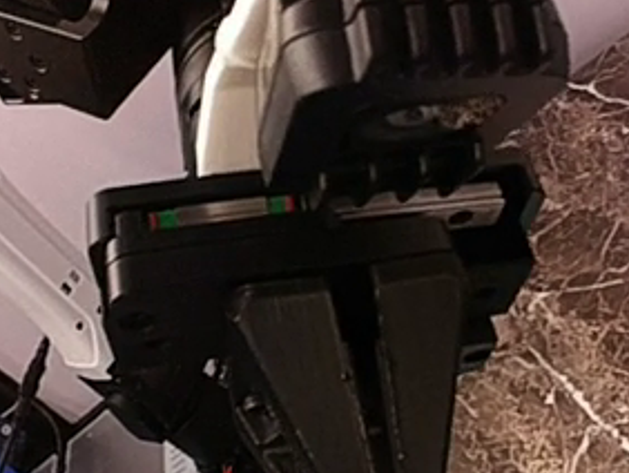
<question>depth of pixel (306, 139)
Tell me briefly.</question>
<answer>In camera coordinates, pixel (306, 139) has a depth of 11.3 cm.</answer>
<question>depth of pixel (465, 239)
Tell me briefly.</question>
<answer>In camera coordinates, pixel (465, 239) has a depth of 17.7 cm.</answer>
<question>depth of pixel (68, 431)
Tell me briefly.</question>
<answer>In camera coordinates, pixel (68, 431) has a depth of 82.9 cm.</answer>
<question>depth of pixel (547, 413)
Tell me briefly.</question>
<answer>In camera coordinates, pixel (547, 413) has a depth of 43.5 cm.</answer>
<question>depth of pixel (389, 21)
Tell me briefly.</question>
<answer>In camera coordinates, pixel (389, 21) has a depth of 8.5 cm.</answer>
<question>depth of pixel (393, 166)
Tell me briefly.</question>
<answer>In camera coordinates, pixel (393, 166) has a depth of 13.2 cm.</answer>
